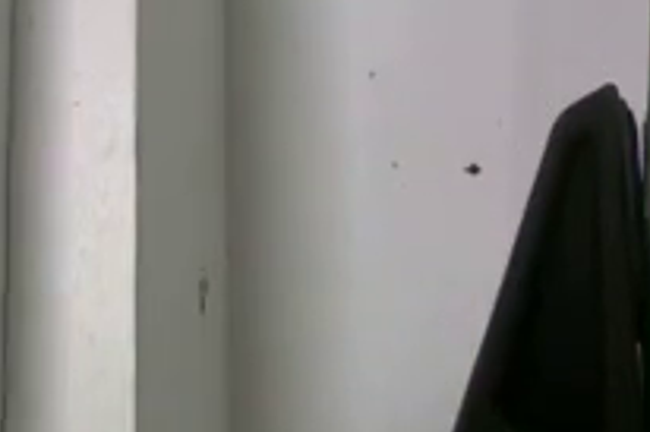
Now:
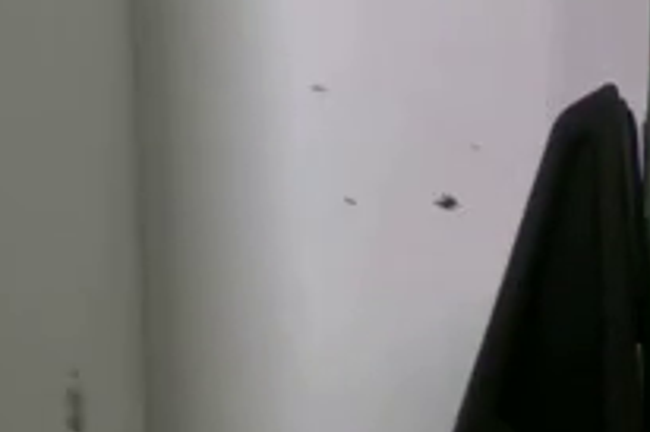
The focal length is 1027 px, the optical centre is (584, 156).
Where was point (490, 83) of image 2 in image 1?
[510, 71]
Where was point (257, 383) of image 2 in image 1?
[321, 305]
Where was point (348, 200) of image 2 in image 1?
[396, 162]
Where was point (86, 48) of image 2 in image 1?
[207, 32]
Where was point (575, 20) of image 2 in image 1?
[579, 22]
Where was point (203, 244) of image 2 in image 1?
[280, 194]
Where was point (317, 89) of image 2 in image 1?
[371, 74]
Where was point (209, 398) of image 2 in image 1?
[283, 317]
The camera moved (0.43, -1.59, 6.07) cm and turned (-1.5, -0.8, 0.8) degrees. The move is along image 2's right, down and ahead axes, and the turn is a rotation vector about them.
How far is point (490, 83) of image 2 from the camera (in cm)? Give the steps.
In image 1: (510, 71)
Lens distortion: small
With the camera's turn undone = (510, 71) rotated by (1.5, 0.8, -0.8) degrees = (523, 45)
Disparity in y = 45 - 83 = -38 px
Pixels from centre = 45 - 156 = -111 px
Depth = (focal length * move down - pixels from centre * move ahead) / disparity = (1027 * (-1.59) - (-111) * 6.07) / (-38) = (-1632.93 - (-673.77)) / (-38) = -959.16 / (-38) = 25.2 cm
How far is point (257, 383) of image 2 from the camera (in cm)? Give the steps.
In image 1: (321, 305)
Lens distortion: small
With the camera's turn undone = (321, 305) rotated by (1.5, 0.8, -0.8) degrees = (339, 281)
Disparity in y = 281 - 383 = -102 px
Pixels from centre = 281 - 156 = 125 px
Depth = (focal length * move down - pixels from centre * move ahead) / disparity = (1027 * (-1.59) - 125 * 6.07) / (-102) = (-1632.93 - 758.75) / (-102) = -2391.68 / (-102) = 23.4 cm
